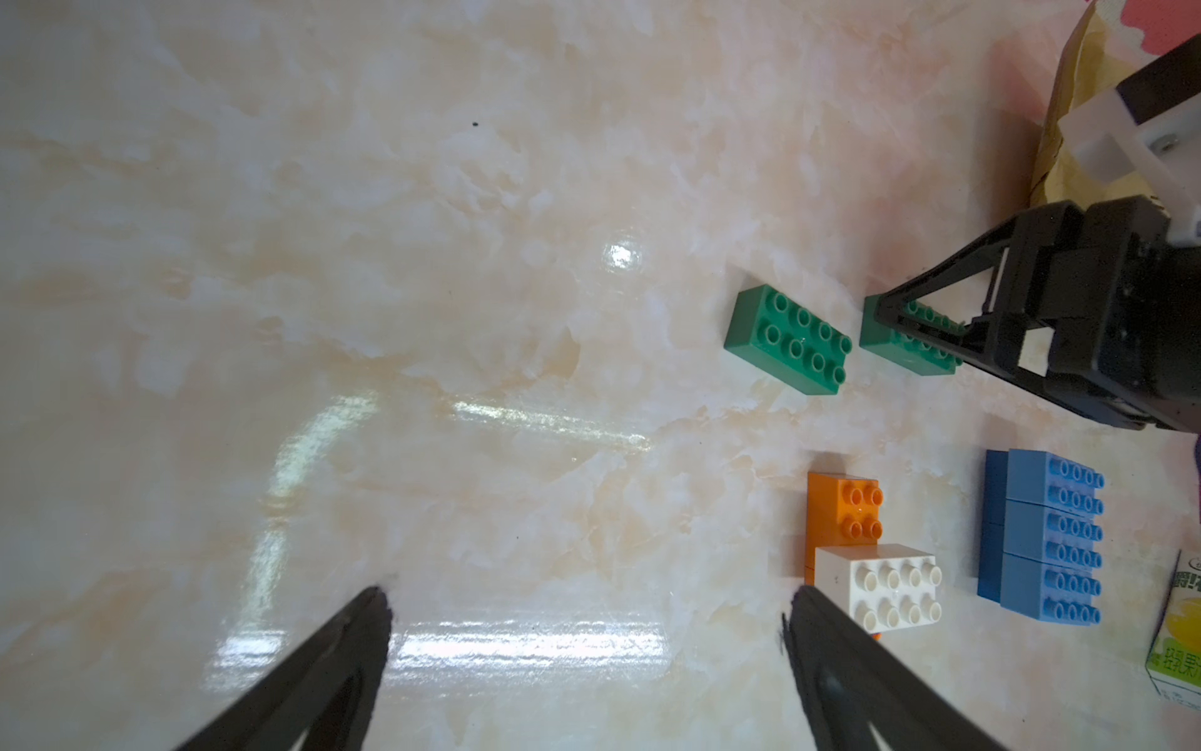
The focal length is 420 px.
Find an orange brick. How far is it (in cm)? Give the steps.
Pixel: (844, 499)
Edge pixels: (806, 526), (882, 529)
Apparent size = √((882 − 806)² + (529 − 526)²) = 76 px
Actual size ≈ 4.0 cm
Depth = focal length × actual size / apparent size = 420 × 4.0 / 76 = 22.1 cm
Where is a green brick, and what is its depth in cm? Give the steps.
Pixel: (777, 335)
Edge pixels: (734, 309), (845, 374)
Apparent size = √((845 − 734)² + (374 − 309)²) = 129 px
Actual size ≈ 6.8 cm
Depth = focal length × actual size / apparent size = 420 × 6.8 / 129 = 22.1 cm
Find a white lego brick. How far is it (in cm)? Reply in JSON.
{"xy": [882, 582], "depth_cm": 19.9}
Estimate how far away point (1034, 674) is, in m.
0.31
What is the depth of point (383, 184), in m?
0.16
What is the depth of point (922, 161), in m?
0.30
